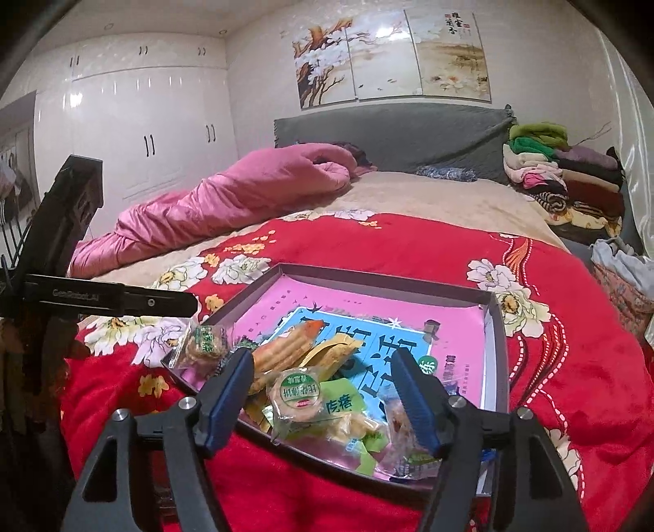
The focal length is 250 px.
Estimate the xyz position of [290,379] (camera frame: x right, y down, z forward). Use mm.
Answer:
(-23, 62, 158)

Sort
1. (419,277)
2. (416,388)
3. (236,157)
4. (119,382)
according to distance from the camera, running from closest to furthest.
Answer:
(416,388)
(119,382)
(419,277)
(236,157)

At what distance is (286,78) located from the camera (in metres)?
1.94

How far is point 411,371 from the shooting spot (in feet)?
0.30

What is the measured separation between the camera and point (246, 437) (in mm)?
161

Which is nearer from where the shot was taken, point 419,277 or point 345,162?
point 419,277

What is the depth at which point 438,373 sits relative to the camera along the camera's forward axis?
20.2 centimetres

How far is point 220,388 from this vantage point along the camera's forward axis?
0.08 metres

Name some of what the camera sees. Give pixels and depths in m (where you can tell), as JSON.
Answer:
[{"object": "wall painting", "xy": [450, 53]}, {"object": "round wrapped cake", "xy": [296, 395], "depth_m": 0.151}]

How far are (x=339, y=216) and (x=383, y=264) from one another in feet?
0.93

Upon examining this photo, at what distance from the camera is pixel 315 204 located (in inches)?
36.09

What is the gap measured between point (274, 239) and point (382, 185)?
832mm

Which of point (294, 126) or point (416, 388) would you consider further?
point (294, 126)

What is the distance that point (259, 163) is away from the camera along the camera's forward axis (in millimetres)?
755

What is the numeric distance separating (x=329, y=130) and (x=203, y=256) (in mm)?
1989

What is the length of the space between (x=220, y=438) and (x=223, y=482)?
124 millimetres

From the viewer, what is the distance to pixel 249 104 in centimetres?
222.4

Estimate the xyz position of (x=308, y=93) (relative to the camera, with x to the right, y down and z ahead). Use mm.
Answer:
(-155, -1920, 1958)
